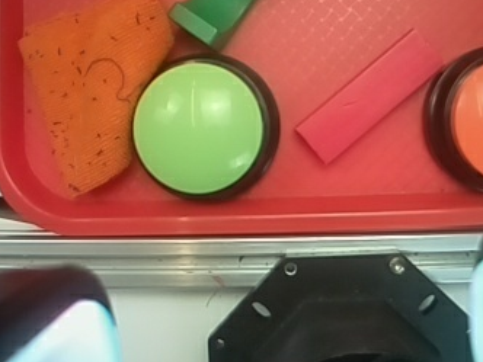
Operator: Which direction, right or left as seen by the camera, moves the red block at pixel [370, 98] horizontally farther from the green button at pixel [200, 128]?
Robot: Right.
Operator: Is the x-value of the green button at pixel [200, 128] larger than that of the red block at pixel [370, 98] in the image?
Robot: No.
